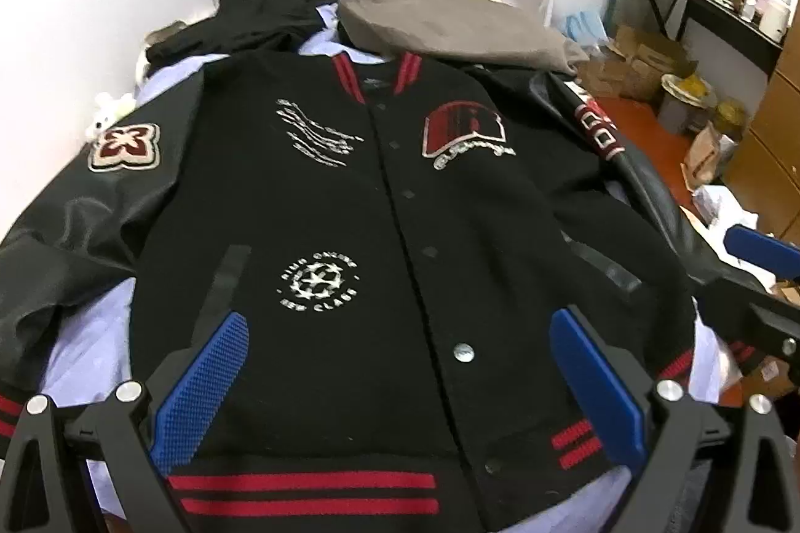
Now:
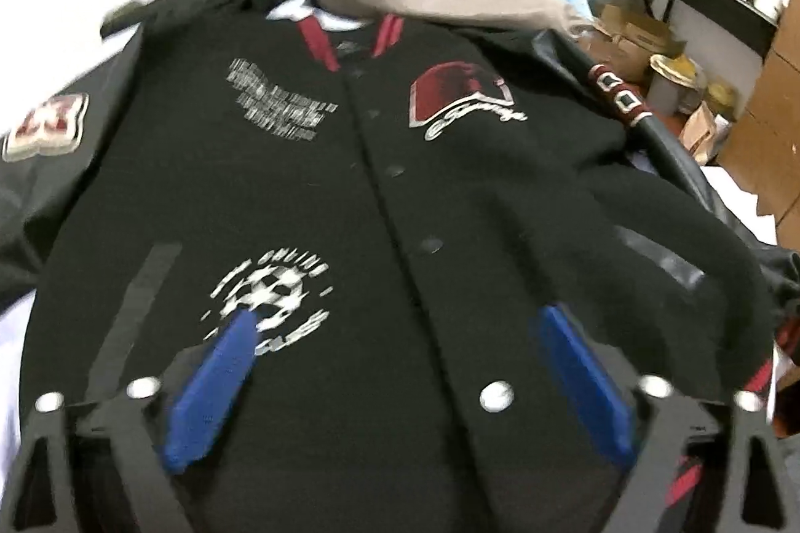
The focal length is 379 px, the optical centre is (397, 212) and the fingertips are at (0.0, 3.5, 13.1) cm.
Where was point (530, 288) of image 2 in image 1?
[500, 285]
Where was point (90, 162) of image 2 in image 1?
[174, 181]
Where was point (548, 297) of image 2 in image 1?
[512, 292]
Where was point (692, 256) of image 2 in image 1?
[635, 269]
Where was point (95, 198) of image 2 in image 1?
[177, 208]
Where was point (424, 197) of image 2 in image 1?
[428, 216]
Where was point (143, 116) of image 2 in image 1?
[210, 143]
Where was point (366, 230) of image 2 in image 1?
[385, 239]
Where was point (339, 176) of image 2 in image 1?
[365, 198]
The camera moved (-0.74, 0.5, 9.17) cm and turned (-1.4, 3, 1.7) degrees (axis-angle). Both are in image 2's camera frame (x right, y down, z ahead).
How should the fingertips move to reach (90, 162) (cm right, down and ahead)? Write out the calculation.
In image 1: (174, 181)
Lens distortion: too large to triangulate
Depth ~ 20.2 cm
Right of the camera ~ -21.9 cm
Down from the camera ~ -3.6 cm
Offset = (right, down, depth) - fingertips = (-21.9, -3.6, 20.2) - (0.0, 3.5, 13.1) = (-21.9, -7.1, 7.1) cm
Would the fingertips close on that exact spot? no
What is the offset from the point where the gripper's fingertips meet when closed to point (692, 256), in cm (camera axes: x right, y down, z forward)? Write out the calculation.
In image 1: (635, 269)
Lens distortion: too large to triangulate
Depth ~ 19.6 cm
Right of the camera ~ 19.8 cm
Down from the camera ~ 2.9 cm
Offset = (right, down, depth) - fingertips = (19.8, 2.9, 19.6) - (0.0, 3.5, 13.1) = (19.8, -0.6, 6.5) cm
Would the fingertips close on that exact spot? no
